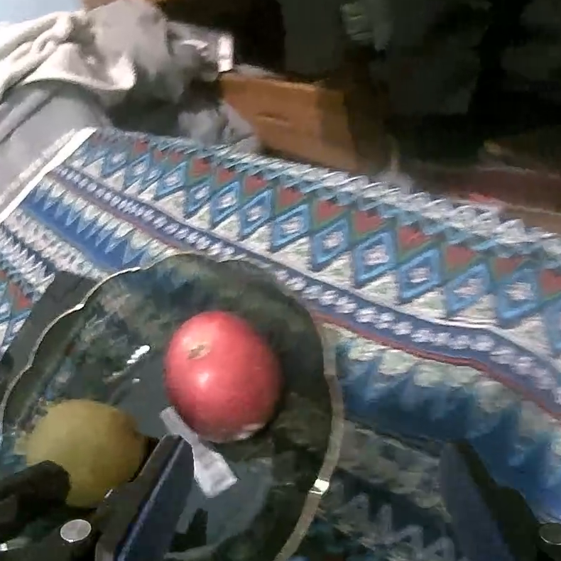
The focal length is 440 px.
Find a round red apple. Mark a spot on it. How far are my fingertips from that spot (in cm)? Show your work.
Where the fingertips would meet: at (317, 455), depth ≈ 12.9 cm
Round red apple: at (224, 373), depth ≈ 23.3 cm
Ahead = object depth - fingertip depth = 23.3 - 12.9 = 10.4 cm
Right of the fingertips ≈ -4.9 cm
Down from the fingertips ≈ -1.6 cm
Distance = sqrt(ahead^2 + right^2 + down^2) = sqrt(10.4^2 + (-4.9)^2 + (-1.6)^2) = 11.6 cm
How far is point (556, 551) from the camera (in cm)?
6.6
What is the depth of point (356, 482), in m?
0.223
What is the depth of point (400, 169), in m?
0.820
